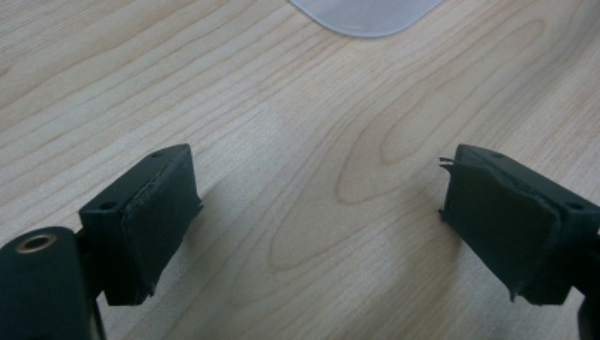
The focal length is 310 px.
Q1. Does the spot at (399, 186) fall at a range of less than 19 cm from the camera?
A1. Yes

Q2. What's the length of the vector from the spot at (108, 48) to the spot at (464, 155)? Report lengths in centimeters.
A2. Approx. 14 cm

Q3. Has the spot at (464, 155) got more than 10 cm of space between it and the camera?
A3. No

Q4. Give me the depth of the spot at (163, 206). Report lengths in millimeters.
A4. Approx. 73 mm

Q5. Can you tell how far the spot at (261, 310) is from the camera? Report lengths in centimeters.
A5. Approx. 9 cm

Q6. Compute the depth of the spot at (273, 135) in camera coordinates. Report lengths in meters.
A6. Approx. 0.11 m

